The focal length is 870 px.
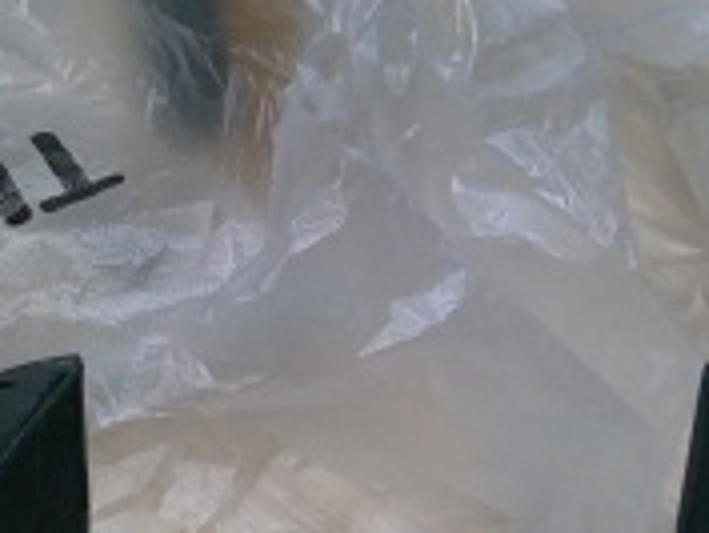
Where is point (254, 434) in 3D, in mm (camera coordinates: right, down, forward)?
(-25, 42, 216)

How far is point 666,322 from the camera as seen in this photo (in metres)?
0.23

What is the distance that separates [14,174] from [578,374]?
14.1cm

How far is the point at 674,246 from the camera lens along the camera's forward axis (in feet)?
0.82

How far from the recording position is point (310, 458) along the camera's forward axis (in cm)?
21.1

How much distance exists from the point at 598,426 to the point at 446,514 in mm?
44

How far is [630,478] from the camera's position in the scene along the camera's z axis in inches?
8.00

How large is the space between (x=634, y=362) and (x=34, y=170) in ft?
0.49

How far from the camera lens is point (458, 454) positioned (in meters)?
0.21

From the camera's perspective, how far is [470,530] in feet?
0.65

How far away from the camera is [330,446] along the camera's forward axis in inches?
8.38

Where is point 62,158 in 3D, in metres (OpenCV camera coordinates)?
(-0.065, -0.024, 0.193)

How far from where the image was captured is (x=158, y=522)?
200 millimetres

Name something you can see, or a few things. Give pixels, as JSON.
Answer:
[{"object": "crumpled film", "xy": [414, 322]}]

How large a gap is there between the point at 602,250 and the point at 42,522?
0.18 m
